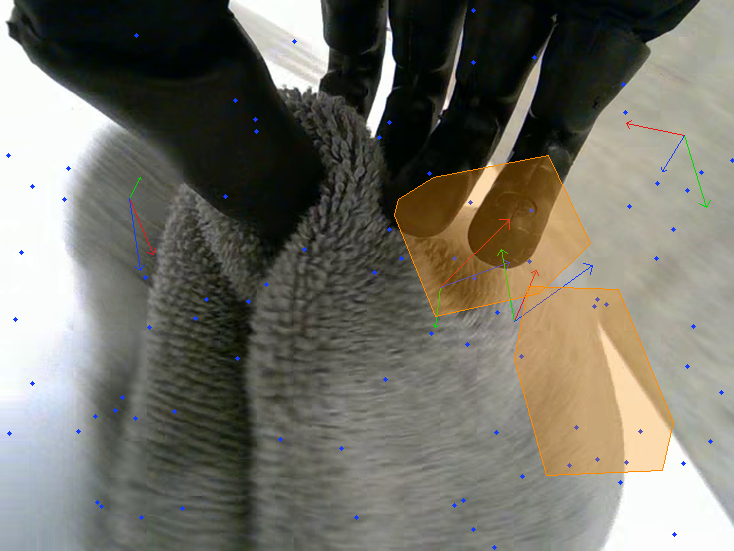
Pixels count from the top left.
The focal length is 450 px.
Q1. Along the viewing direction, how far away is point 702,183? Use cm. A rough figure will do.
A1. 56

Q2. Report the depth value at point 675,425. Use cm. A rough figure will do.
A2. 55

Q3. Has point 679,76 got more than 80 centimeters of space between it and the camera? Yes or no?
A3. no

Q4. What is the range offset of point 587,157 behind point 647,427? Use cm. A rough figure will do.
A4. 16

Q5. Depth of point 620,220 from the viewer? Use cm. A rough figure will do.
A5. 62

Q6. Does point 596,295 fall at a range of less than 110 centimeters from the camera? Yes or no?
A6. yes

